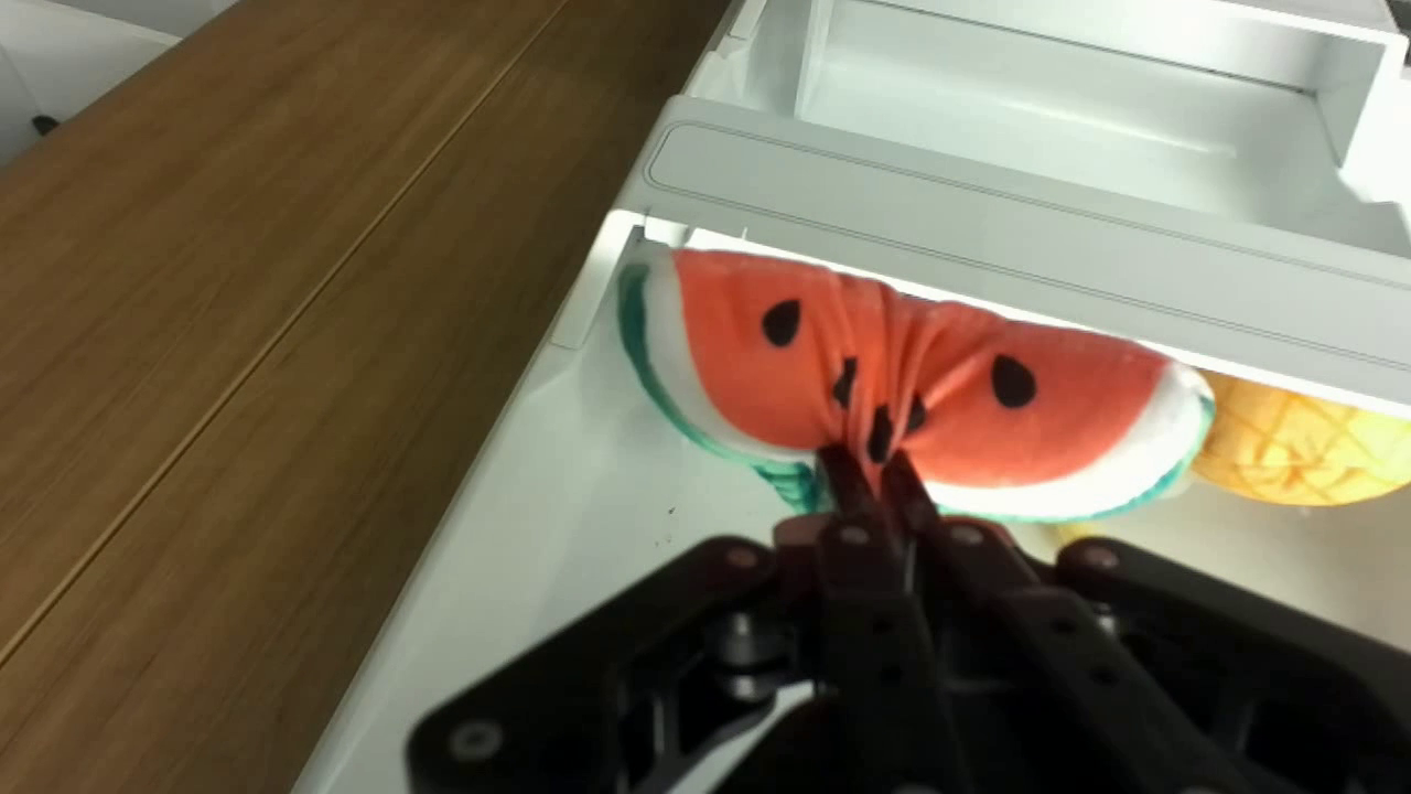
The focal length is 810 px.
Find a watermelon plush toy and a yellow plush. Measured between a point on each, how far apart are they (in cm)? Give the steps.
Watermelon plush toy: pixel (1045, 420), depth ≈ 15.7 cm
Yellow plush: pixel (1301, 450), depth ≈ 30.7 cm
Gap in the image plane ≈ 16.0 cm
Depth gap = 30.7 − 15.7 = 15.0 cm
Distance = √(gap in the image plane² + depth gap²) = √(16.0² + 15.0²) = 21.9 cm
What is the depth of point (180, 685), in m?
0.487
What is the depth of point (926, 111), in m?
0.665
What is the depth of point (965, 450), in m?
0.158
